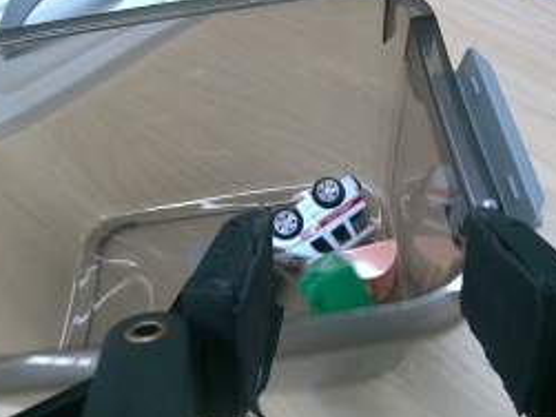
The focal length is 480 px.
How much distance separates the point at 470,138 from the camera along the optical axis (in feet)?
0.521

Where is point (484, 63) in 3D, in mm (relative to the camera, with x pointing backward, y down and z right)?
(-196, -61, 87)

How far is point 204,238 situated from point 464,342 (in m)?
0.164

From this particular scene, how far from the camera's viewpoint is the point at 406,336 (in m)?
0.127

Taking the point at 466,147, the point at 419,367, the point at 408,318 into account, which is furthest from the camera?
the point at 419,367

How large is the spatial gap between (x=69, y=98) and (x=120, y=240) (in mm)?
96

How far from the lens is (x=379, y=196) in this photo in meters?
0.292

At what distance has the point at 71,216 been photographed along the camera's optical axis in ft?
1.039

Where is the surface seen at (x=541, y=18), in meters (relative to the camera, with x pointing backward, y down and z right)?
(-0.364, -0.151, 0.210)

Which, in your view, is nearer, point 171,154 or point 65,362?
point 65,362

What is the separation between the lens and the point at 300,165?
308mm

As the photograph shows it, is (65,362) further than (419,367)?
No

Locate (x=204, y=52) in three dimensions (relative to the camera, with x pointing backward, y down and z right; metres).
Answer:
(-0.244, -0.077, -0.035)

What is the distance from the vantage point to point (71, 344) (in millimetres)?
285

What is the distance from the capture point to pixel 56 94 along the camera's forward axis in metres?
0.260

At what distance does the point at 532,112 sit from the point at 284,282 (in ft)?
0.681

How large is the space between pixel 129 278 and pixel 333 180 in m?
0.141

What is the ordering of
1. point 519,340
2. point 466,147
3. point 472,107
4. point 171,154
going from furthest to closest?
point 171,154 → point 472,107 → point 466,147 → point 519,340

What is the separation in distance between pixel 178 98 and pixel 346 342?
18.3 cm

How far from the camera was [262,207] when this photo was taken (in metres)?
0.313

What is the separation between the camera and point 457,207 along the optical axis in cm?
15.2

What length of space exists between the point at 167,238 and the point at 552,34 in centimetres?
32.4
